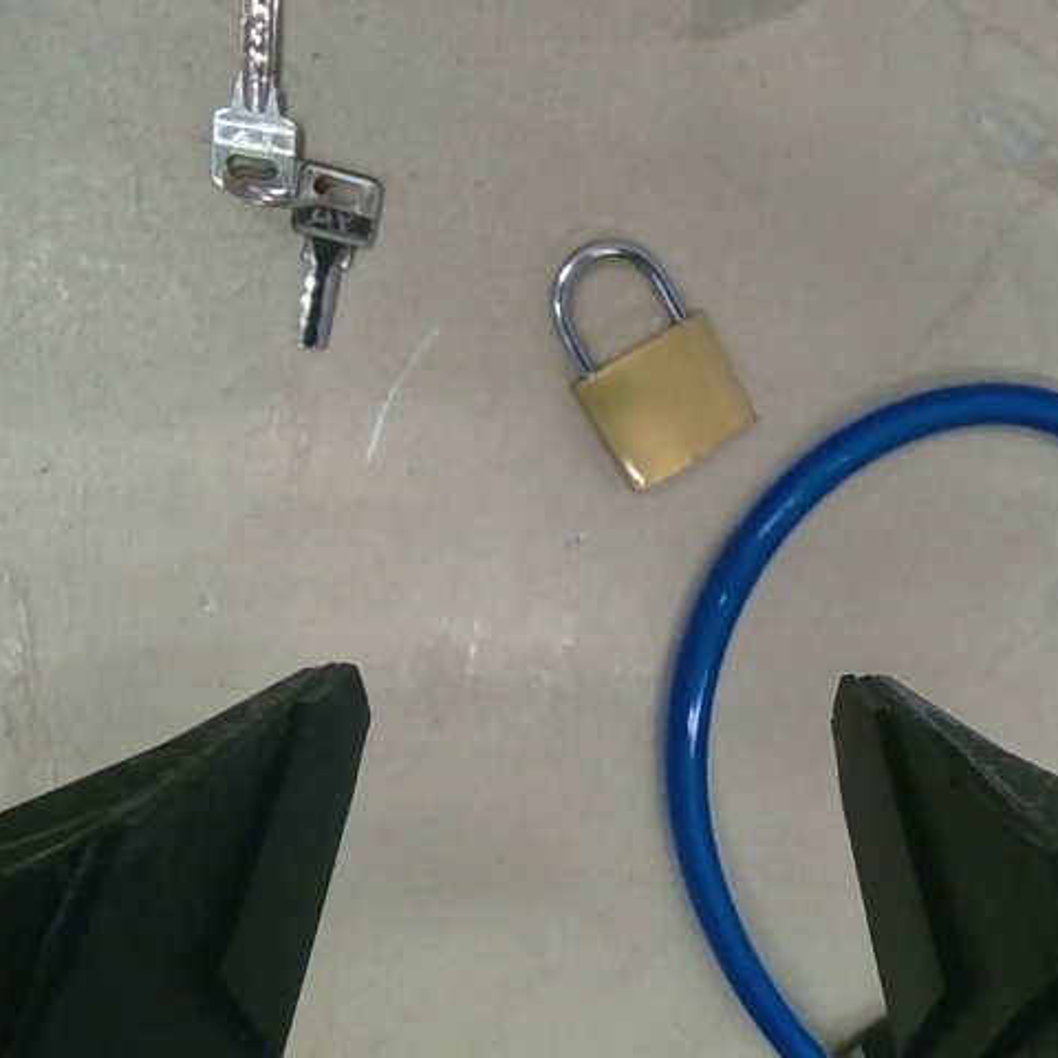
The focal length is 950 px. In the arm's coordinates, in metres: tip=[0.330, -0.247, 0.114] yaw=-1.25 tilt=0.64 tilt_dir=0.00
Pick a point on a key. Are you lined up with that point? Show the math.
Key: at (252, 133)
Where the gripper would land if lowered vertically: (523, 539)
Gap right in the image ≈ -0.056 m
Gap up in the image ≈ 0.094 m
Image right, in the arm's axes = (cos(yaw), sin(yaw)) = (cos(-1.25), sin(-1.25)) = (0.315, -0.949)
Image up, in the arm's axes = (-sin(yaw), cos(yaw)) = (0.949, 0.315)
Move = gap right · image right + gap up · image up = -0.056 · (0.315, -0.949) + 0.094 · (0.949, 0.315) = (0.072, 0.083) m
Goal = tip + move = (0.330, -0.247) + (0.072, 0.083) = (0.402, -0.164) m
Distance to move = √(0.072² + 0.083²) = 0.110 m
Lined up (within 0.02 m)? 0.110 ≥ 0.02, so no
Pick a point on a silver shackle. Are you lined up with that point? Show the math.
Silver shackle: at (602, 252)
Where the gripper would land if lowered vertically: (523, 539)
Gap right in the image ≈ 0.020 m
Gap up in the image ≈ 0.071 m
Image right, in the arm's axes = (cos(yaw), sin(yaw)) = (cos(-1.25), sin(-1.25)) = (0.315, -0.949)
Image up, in the arm's axes = (-sin(yaw), cos(yaw)) = (0.949, 0.315)
Move = gap right · image right + gap up · image up = 0.020 · (0.315, -0.949) + 0.071 · (0.949, 0.315) = (0.074, 0.003) m
Goal = tip + move = (0.330, -0.247) + (0.074, 0.003) = (0.404, -0.244) m
Distance to move = √(0.074² + 0.003²) = 0.074 m
Lined up (within 0.02 m)? 0.074 ≥ 0.02, so no
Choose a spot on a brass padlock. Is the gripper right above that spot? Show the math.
Brass padlock: at (668, 402)
Where the gripper would land if lowered vertically: (523, 539)
Gap right in the image ≈ 0.035 m
Gap up in the image ≈ 0.036 m
Image right, in the arm's axes = (cos(yaw), sin(yaw)) = (cos(-1.25), sin(-1.25)) = (0.315, -0.949)
Image up, in the arm's axes = (-sin(yaw), cos(yaw)) = (0.949, 0.315)
Move = gap right · image right + gap up · image up = 0.035 · (0.315, -0.949) + 0.036 · (0.949, 0.315) = (0.045, -0.022) m
Goal = tip + move = (0.330, -0.247) + (0.045, -0.022) = (0.375, -0.269) m
Distance to move = √(0.045² + (-0.022)²) = 0.050 m
Lined up (within 0.02 m)? 0.050 ≥ 0.02, so no
